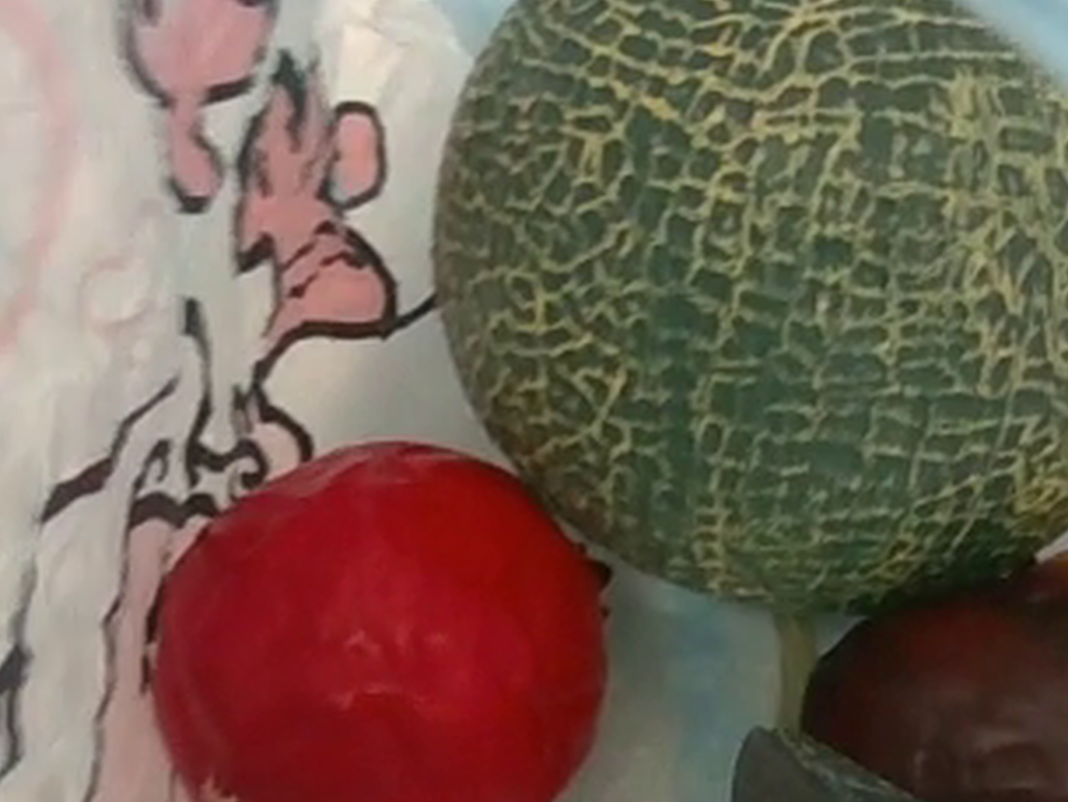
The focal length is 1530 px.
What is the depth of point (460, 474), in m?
0.244
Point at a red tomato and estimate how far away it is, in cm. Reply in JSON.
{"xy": [376, 625], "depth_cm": 22.8}
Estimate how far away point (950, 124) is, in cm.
19.2
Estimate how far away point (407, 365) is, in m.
0.308
